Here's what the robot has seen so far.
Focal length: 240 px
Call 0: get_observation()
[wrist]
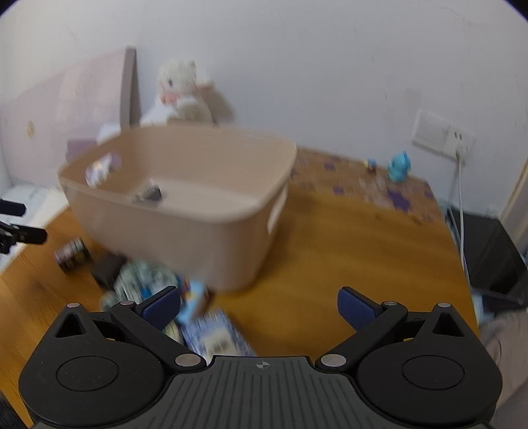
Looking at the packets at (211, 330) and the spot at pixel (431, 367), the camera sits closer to the spot at pixel (431, 367).
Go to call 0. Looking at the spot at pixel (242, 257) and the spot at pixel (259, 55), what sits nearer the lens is the spot at pixel (242, 257).
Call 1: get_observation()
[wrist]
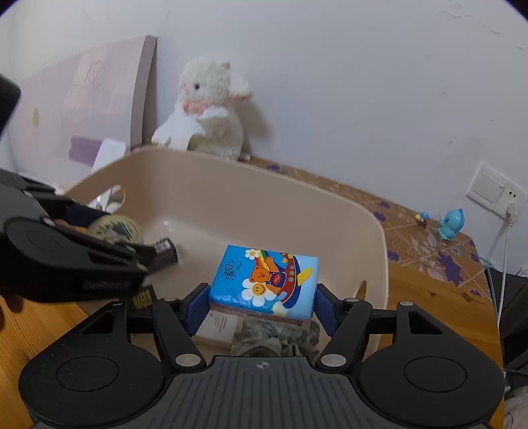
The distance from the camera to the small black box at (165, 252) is 0.282 m.
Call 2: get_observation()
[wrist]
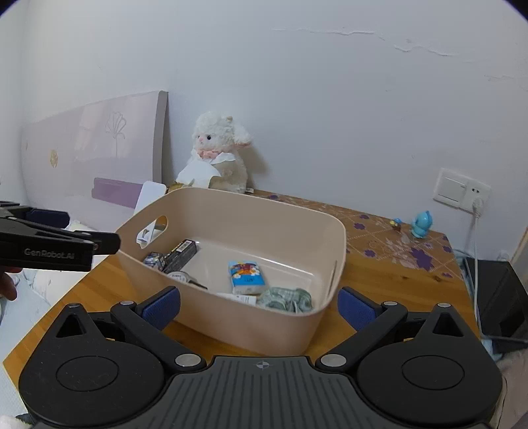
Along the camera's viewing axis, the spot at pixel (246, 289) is 0.354 m out.
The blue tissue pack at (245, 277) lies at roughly 0.371 m from the camera.
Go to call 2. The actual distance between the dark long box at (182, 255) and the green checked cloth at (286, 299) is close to 0.213 m.
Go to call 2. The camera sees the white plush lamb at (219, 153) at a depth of 0.573 m.
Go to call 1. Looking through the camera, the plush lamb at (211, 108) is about 0.405 m away.
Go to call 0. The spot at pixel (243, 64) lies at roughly 0.507 m from the camera.
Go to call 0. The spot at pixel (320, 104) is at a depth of 0.523 m.
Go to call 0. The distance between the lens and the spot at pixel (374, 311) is 0.093 m.
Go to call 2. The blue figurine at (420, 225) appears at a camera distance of 0.522 m.
